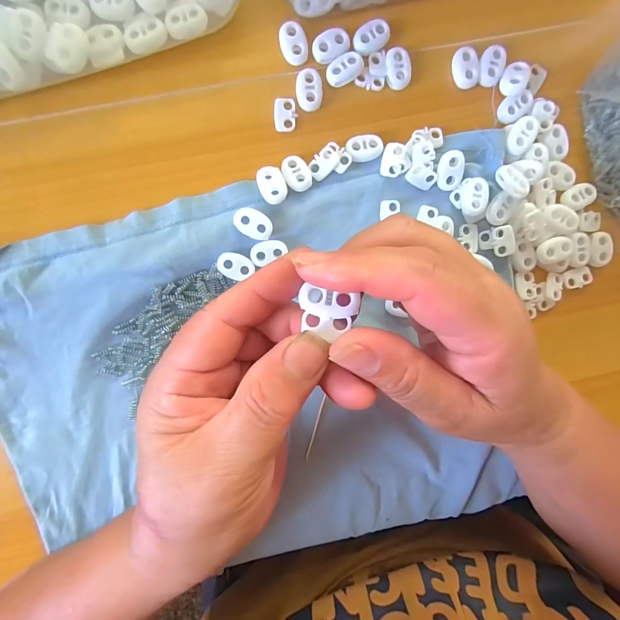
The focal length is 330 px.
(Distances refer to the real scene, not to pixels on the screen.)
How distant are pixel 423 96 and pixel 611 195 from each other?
0.446 ft

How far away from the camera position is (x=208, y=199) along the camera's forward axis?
0.651 ft

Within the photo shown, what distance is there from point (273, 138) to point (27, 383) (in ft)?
0.685

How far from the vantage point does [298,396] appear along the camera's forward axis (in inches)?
4.64

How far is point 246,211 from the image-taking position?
7.52 inches

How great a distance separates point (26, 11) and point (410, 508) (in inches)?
14.07

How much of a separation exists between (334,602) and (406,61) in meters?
0.329

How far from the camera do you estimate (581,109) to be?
0.210 meters

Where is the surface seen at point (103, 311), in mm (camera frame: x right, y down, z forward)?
(-120, 1, 194)

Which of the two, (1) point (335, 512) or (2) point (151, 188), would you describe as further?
(1) point (335, 512)

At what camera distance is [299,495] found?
0.221 m

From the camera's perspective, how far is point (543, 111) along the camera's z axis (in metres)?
0.202

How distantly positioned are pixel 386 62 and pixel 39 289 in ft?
0.791

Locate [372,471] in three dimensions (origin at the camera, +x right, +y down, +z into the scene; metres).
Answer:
(0.042, 0.109, 0.224)

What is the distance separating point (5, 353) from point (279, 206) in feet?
0.601

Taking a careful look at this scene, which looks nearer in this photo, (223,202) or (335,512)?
(223,202)

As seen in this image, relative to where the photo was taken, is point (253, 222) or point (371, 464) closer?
point (253, 222)

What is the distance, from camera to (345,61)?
0.191 metres

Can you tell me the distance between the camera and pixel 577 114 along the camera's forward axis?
0.211 metres

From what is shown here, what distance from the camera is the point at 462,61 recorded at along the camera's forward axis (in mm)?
199

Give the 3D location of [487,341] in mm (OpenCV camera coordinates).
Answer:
(58, 10, 110)
